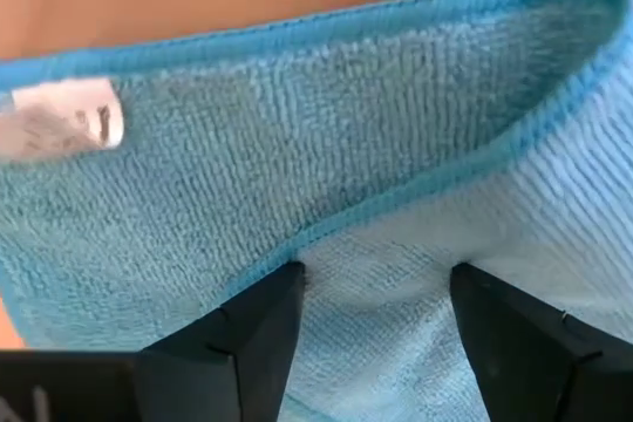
> Would the left arm have the shorter reach to the white tag located at x=65, y=121, if arms stood at the photo's left and right edges?
A. no B. yes
B.
> Which direction, right or left, do you sweep the white tag located at x=65, y=121 to get it farther from the gripper, as the camera sees it?
A. right B. left
B.
